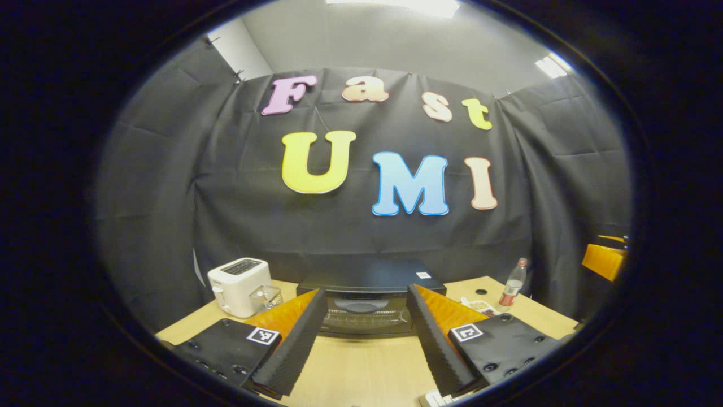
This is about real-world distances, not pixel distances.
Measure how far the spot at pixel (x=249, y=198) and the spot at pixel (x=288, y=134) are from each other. 406 millimeters
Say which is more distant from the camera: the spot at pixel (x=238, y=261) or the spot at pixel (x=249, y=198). the spot at pixel (x=249, y=198)
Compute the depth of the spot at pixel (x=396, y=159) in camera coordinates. 813 millimeters
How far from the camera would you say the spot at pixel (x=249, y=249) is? 733 millimeters
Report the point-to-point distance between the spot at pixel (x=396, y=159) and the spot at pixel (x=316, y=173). 383 millimeters
